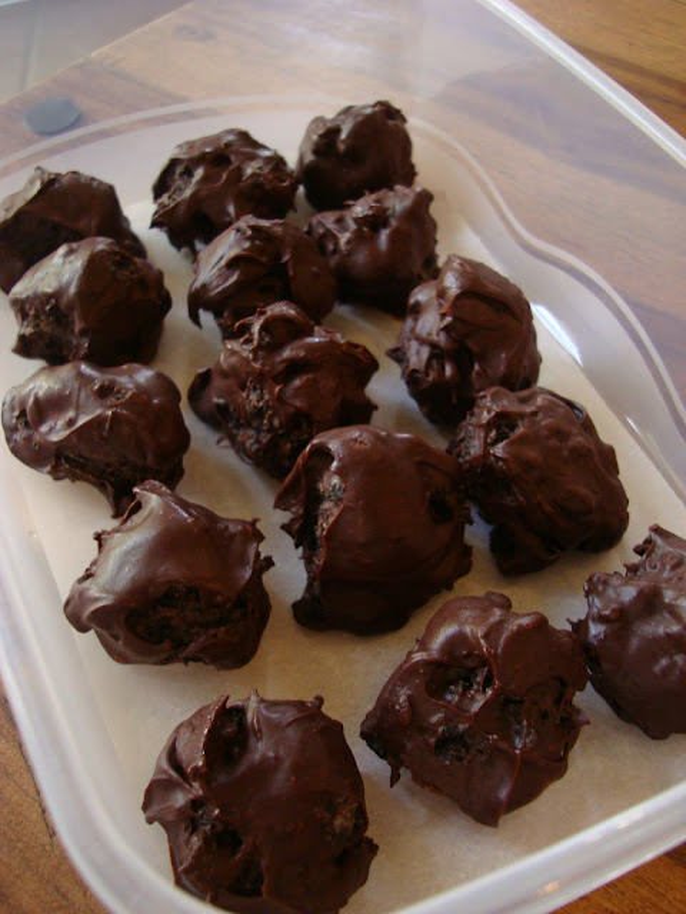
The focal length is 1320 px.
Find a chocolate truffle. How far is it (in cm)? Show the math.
Pixel: (482, 707)
Opposite edges: (419, 784), (548, 624)
Size in pixels = √((548 - 419)² + (784 - 624)²) = 206 px
Real size ≈ 3.6 cm
Distance = focal length · real size / size in pixels = 1320 · 3.6 / 206 = 23.1 cm
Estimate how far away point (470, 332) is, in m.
0.274
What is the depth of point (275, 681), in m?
0.259
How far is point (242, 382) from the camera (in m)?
0.271
